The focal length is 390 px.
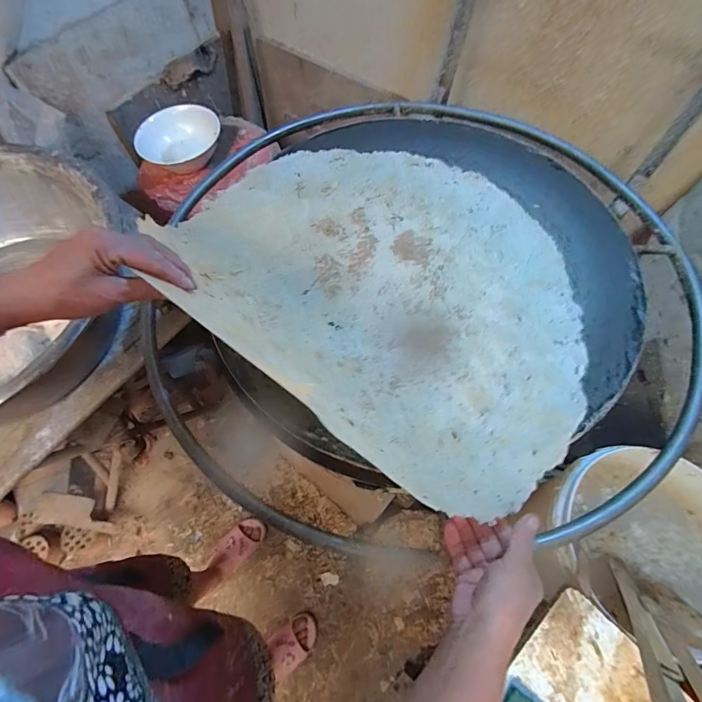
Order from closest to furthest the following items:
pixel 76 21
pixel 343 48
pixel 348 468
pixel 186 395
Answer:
1. pixel 348 468
2. pixel 76 21
3. pixel 343 48
4. pixel 186 395

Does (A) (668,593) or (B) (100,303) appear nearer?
(B) (100,303)

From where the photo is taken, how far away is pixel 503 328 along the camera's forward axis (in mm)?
535

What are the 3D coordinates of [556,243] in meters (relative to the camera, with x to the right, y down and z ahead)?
(0.316, -0.165, 0.597)

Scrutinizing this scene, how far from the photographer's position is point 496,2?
2.409 feet

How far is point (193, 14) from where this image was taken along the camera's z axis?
3.374 feet

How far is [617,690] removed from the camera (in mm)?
499

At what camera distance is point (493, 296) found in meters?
0.556

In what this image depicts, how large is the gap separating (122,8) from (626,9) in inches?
41.17

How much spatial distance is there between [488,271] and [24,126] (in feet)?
3.256

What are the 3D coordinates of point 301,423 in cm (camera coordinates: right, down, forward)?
(-6.1, 9.0, 48.3)

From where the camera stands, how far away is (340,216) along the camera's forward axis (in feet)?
2.044

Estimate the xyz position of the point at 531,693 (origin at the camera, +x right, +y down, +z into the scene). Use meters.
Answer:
(0.229, 0.436, 0.495)

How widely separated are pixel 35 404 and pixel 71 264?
0.560 m

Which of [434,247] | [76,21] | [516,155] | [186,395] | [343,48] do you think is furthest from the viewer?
[186,395]

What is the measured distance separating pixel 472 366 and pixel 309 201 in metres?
0.375

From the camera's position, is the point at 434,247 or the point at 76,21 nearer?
the point at 434,247

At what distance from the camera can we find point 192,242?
0.570m

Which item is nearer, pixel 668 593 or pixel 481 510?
pixel 481 510

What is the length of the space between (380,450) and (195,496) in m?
1.107

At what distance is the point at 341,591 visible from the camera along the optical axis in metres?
1.142

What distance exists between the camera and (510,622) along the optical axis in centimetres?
32.0

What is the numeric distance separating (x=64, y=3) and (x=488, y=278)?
109.9 centimetres
